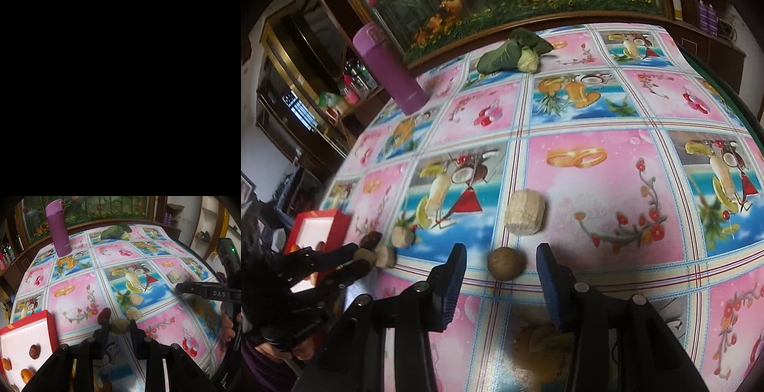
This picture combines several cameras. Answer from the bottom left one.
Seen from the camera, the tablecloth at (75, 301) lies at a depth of 167 mm.
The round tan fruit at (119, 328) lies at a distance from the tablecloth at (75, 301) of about 104 mm.
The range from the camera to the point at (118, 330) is 117 mm.
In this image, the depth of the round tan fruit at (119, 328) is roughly 117 mm.
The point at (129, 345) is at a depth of 124 mm.
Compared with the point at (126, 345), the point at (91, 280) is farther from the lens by 74 mm.
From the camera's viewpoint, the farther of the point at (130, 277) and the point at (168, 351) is the point at (130, 277).
